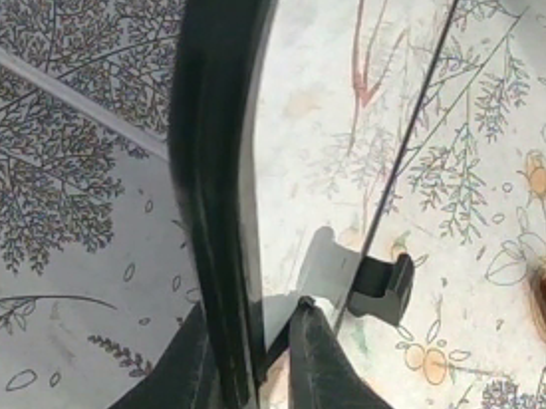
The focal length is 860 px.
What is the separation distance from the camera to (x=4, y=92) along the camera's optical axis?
0.240m

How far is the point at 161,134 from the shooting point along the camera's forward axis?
0.867ft

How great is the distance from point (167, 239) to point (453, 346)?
0.120 metres

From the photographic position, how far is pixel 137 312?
247mm

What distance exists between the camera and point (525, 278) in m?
0.342

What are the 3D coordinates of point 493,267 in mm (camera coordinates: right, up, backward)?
(86, -24, -334)

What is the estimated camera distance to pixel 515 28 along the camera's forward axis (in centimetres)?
37.5

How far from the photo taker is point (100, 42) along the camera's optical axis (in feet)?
0.852

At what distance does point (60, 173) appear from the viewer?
243mm

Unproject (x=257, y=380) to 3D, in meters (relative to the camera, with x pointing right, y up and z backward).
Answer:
(-0.002, -0.022, -0.108)

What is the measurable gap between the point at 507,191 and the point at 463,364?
7.7 centimetres

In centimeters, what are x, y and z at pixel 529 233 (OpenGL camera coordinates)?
(10.5, -1.2, -35.0)

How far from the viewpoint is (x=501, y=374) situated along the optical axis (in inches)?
12.73

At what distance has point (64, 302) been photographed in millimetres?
236

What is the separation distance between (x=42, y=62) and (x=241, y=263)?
0.182m

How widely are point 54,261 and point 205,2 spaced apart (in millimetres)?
178
